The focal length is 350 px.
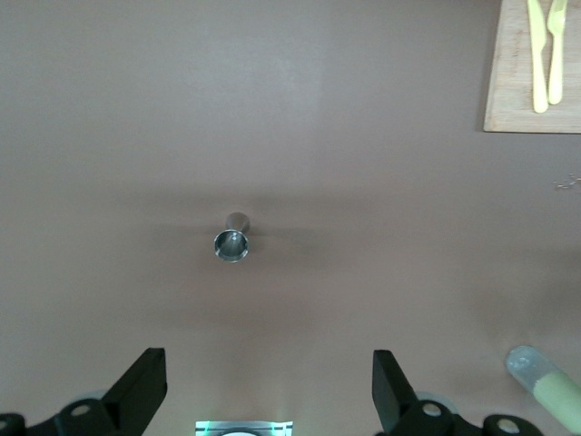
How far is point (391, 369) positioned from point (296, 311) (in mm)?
537

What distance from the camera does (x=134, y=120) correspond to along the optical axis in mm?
539

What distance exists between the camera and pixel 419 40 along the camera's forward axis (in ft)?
1.77

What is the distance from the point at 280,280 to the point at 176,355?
24.8 centimetres

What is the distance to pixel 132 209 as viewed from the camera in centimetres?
57.7

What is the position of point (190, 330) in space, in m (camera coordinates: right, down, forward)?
(-0.191, 0.200, 0.647)

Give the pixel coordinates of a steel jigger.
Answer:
[232,241]

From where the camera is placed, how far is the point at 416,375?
2.362 feet

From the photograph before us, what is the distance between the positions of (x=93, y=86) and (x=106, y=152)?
0.10 meters

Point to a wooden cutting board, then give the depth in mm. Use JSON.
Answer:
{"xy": [512, 101], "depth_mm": 560}

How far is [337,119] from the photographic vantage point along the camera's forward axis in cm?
56.3

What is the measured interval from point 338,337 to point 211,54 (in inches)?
21.27

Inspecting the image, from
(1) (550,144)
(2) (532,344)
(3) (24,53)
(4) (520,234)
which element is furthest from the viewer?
(2) (532,344)

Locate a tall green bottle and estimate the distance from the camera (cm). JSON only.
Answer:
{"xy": [548, 386], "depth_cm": 63.4}

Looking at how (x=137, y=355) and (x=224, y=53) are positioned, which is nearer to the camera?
(x=224, y=53)

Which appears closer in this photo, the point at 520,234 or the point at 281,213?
the point at 281,213

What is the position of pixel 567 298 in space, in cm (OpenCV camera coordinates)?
(54.9, 15.3, 69.7)

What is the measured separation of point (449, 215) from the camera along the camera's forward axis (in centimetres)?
62.6

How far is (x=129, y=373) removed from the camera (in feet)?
0.43

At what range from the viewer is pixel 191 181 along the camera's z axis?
0.57 m
